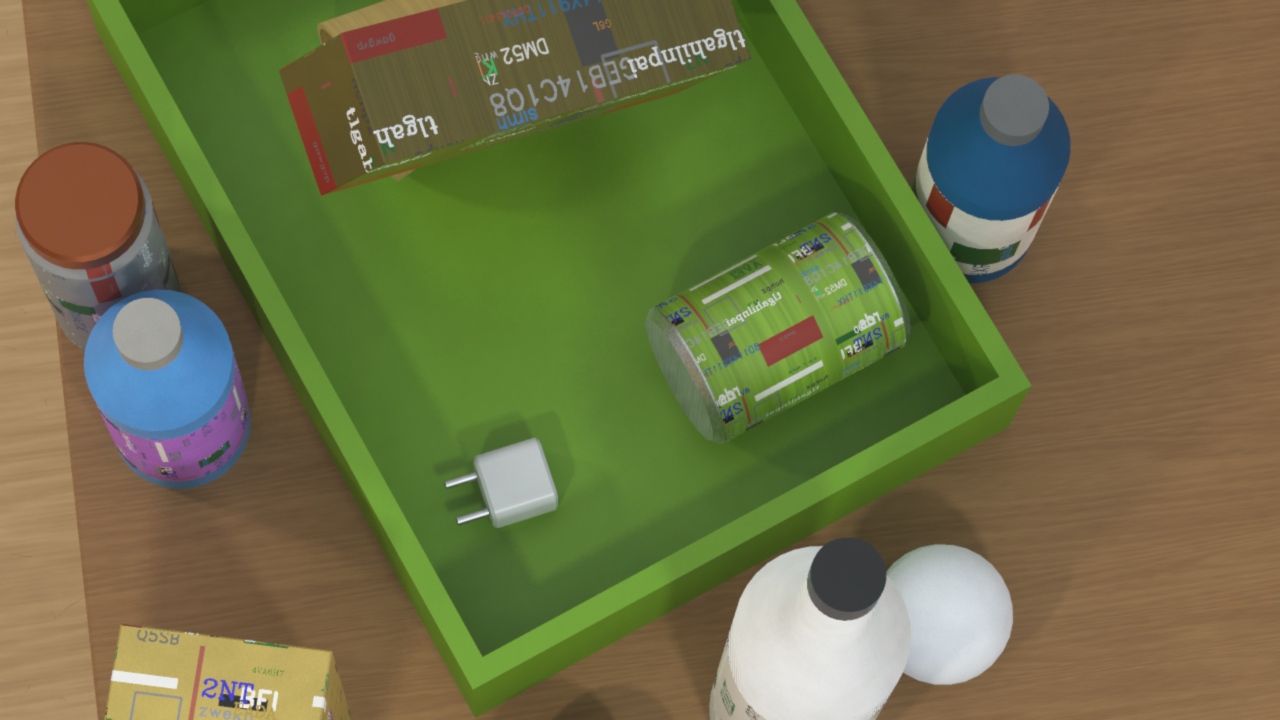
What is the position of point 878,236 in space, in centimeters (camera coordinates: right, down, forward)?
(11.8, -6.1, 161.0)

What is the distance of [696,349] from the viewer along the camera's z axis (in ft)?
5.017

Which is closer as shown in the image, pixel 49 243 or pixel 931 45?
pixel 49 243

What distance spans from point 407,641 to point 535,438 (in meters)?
0.116

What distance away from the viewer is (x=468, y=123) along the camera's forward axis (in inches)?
57.67

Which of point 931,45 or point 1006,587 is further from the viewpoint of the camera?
point 931,45

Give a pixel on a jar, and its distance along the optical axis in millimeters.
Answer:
(90, 234), 1455 millimeters

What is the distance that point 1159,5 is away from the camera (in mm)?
1670

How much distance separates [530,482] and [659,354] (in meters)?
0.090

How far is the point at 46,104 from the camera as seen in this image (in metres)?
1.634

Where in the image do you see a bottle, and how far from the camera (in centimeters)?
[168,388], 146.2 centimeters

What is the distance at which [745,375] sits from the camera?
5.029ft

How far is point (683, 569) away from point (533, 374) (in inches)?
5.98

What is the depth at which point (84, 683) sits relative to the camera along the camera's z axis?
228.7 centimetres

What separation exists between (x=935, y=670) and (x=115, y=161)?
1.465 ft

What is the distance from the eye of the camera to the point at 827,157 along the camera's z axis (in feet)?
5.336

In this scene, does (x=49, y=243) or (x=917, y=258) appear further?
(x=917, y=258)

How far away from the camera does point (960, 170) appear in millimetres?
1509

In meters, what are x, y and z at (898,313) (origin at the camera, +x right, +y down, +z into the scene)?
(0.124, -0.022, 1.550)
